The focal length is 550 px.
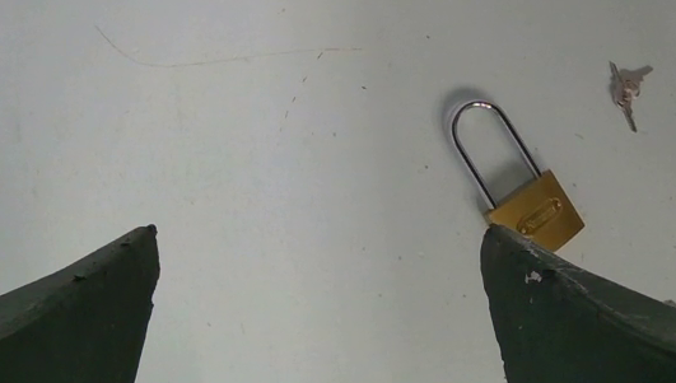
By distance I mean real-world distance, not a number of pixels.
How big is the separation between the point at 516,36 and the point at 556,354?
1.075ft

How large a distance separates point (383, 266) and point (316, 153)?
83mm

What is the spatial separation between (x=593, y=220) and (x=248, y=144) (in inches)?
9.57

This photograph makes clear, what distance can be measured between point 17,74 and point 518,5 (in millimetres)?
333

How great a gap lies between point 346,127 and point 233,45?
0.291 feet

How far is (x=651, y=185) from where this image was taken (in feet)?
1.31

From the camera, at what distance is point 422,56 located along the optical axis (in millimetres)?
369

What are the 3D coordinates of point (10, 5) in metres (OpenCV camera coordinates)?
(-0.194, -0.110, 0.312)

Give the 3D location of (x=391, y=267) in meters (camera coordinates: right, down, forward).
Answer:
(0.033, 0.048, 0.349)

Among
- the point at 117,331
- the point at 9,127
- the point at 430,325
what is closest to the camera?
the point at 117,331

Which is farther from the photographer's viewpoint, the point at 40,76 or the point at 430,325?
the point at 430,325

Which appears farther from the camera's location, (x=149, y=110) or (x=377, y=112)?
(x=377, y=112)

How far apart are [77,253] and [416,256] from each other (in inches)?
8.02

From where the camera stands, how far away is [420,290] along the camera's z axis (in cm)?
35.2

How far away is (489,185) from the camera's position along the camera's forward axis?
37.0cm

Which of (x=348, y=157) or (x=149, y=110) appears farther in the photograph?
(x=348, y=157)

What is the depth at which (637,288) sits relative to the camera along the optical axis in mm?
388

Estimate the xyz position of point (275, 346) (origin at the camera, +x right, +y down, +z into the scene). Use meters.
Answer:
(-0.037, 0.092, 0.328)

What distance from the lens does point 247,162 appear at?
0.34 m

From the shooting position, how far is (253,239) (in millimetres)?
331

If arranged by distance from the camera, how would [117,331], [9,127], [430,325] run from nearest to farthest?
1. [117,331]
2. [9,127]
3. [430,325]

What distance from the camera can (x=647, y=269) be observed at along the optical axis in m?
0.39

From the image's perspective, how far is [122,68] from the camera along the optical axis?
0.32 meters
